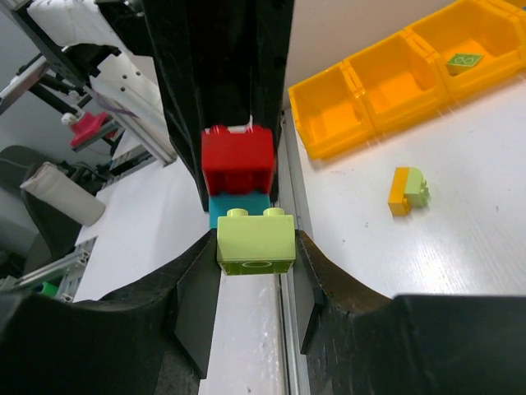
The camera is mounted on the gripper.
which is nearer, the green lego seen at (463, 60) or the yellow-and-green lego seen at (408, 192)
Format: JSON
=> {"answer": "yellow-and-green lego"}
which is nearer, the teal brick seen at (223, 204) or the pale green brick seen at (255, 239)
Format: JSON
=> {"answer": "pale green brick"}
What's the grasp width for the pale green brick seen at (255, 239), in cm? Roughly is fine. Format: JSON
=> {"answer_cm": 3}
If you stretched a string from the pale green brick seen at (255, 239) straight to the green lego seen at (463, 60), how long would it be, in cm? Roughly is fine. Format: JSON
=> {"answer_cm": 59}
